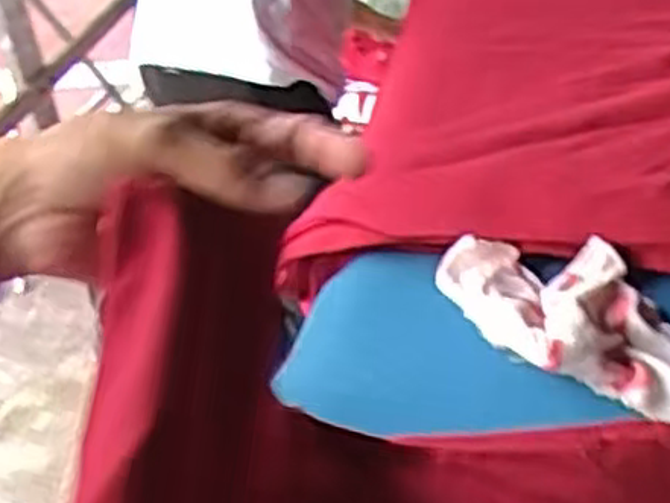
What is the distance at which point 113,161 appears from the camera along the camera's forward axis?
0.366m

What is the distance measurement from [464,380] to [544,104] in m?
0.365

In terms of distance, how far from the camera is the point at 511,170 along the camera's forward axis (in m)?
0.854

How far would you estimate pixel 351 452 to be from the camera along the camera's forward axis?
1.589 feet

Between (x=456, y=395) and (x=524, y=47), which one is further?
(x=524, y=47)

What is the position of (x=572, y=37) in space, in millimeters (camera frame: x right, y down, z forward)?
(249, -225, 1071)

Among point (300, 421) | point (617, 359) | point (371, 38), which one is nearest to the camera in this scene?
point (300, 421)

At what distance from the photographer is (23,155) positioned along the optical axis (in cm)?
38.2

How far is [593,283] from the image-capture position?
0.764 m

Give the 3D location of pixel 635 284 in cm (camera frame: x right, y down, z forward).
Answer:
(22.6, 2.5, 77.2)

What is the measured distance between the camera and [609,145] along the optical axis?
0.883 meters

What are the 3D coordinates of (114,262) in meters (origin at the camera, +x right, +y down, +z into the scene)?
(-0.080, 0.004, 0.366)

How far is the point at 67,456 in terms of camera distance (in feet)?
6.050

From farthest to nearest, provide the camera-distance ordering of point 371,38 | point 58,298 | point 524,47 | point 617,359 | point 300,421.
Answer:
point 58,298 → point 371,38 → point 524,47 → point 617,359 → point 300,421

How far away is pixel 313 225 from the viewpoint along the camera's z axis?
849 millimetres

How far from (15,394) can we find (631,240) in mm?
1513

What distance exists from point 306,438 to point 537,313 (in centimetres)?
30.0

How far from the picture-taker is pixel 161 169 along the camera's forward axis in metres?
0.362

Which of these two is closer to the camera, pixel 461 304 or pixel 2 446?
pixel 461 304

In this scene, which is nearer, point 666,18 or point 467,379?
point 467,379

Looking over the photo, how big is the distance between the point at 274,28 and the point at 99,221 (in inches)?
36.17

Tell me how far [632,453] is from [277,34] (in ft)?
2.879

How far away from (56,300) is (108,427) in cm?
191.8
